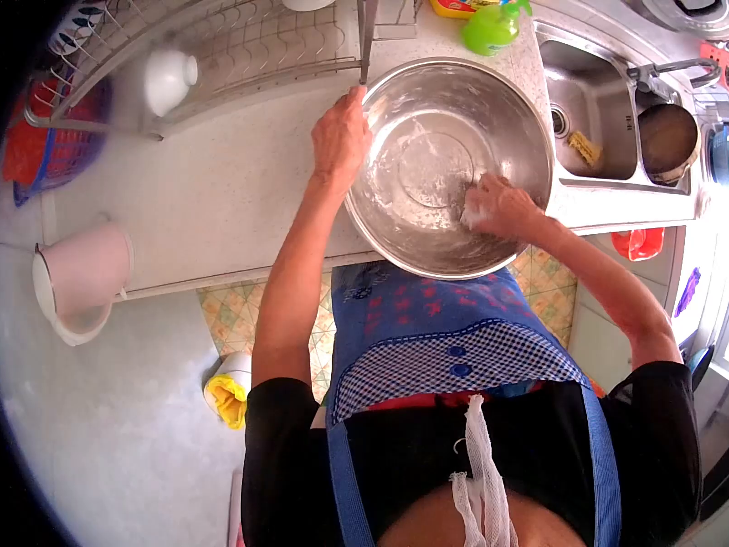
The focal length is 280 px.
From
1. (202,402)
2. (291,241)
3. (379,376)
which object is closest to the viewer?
(379,376)

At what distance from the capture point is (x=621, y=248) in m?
0.617

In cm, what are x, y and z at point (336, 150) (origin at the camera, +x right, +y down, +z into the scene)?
(-3.4, -13.2, 28.3)

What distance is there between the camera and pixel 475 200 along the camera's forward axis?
1.278ft

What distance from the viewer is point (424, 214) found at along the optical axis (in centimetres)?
45.0

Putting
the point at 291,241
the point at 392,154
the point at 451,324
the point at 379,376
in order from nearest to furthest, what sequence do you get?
the point at 379,376, the point at 451,324, the point at 291,241, the point at 392,154

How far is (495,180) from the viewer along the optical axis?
355 mm

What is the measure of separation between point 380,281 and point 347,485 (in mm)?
295

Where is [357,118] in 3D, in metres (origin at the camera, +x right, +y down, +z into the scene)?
(-0.013, -0.168, 0.273)

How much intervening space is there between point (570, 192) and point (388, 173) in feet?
1.213

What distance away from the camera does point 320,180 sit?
29.2cm

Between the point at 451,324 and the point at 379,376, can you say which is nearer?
the point at 379,376

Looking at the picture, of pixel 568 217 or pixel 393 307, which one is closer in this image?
pixel 393 307

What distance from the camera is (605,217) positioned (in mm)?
455

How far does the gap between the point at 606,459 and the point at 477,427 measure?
0.107 metres

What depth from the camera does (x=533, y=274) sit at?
1.357m

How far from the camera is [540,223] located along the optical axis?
289 millimetres

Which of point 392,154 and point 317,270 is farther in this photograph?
point 392,154

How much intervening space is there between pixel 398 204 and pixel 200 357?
1307 mm

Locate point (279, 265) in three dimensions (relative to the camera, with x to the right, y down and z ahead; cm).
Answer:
(-9.3, -0.8, 29.7)

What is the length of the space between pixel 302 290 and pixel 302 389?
10.5 centimetres

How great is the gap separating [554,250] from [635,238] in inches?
33.19

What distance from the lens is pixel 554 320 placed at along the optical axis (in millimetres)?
1488
